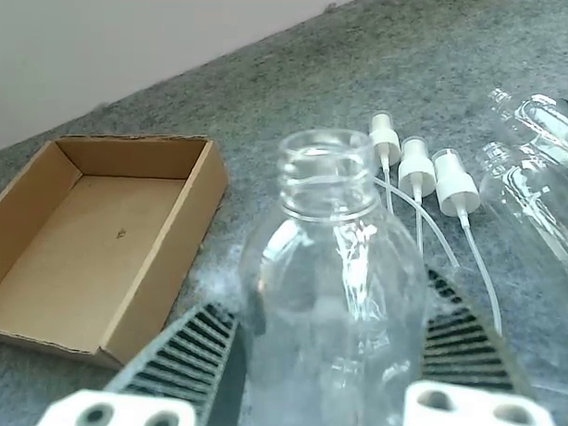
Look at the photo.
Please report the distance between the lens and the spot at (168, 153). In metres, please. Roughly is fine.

0.31 metres

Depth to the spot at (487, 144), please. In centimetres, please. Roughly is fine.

28 centimetres

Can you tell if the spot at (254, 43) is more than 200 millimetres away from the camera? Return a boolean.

true

